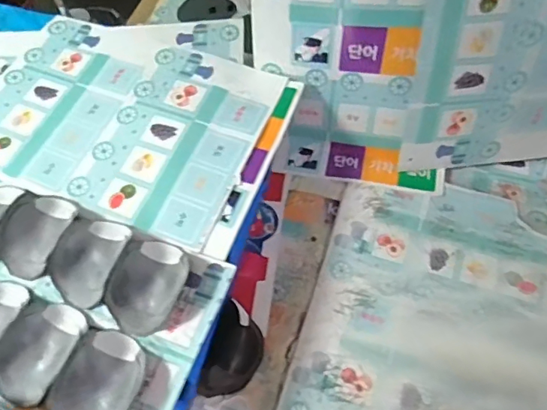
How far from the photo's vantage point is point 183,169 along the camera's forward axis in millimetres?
822

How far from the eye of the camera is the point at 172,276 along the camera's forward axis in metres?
0.714

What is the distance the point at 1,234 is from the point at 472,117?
0.844 metres

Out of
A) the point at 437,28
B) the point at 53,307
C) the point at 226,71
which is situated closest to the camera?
the point at 53,307

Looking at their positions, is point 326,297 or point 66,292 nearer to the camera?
point 66,292

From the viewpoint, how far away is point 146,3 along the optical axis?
131.8 centimetres

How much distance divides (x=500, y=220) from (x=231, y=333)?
56.5 cm

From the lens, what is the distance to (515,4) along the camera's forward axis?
0.799 meters

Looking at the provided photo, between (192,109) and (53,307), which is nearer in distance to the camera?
(53,307)

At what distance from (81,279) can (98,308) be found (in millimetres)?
50

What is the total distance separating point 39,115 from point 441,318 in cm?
82.3

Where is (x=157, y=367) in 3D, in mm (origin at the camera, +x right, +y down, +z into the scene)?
(-162, 227, 668)

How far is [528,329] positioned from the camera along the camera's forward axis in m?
0.870

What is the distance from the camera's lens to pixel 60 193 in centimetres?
80.1

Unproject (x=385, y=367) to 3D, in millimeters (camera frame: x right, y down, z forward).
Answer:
(186, 272, 823)

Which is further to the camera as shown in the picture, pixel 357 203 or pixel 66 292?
pixel 357 203

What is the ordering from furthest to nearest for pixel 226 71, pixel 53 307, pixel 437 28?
pixel 226 71 > pixel 437 28 > pixel 53 307

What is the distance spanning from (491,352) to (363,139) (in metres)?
0.453

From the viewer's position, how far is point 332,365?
82.0 cm

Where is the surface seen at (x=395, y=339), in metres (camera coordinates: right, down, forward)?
(0.208, 0.230, 0.845)

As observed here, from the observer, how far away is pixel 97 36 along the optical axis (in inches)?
38.78

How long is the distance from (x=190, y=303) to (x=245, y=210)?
17.9 centimetres

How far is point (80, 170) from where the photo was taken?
32.68 inches
